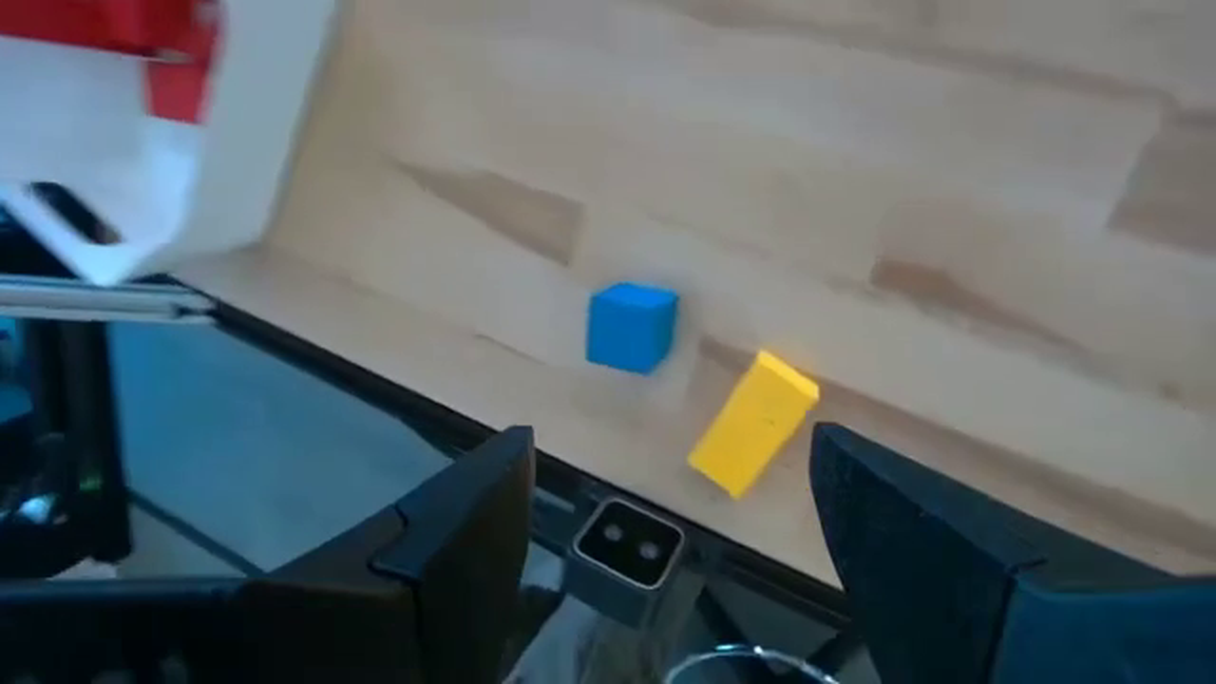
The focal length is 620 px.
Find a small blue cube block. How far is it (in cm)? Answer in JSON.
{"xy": [631, 312], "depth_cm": 25.4}
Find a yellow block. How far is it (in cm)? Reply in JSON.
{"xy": [774, 396], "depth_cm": 25.6}
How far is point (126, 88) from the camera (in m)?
0.352
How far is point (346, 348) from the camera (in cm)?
36.6
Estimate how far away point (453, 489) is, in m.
0.079
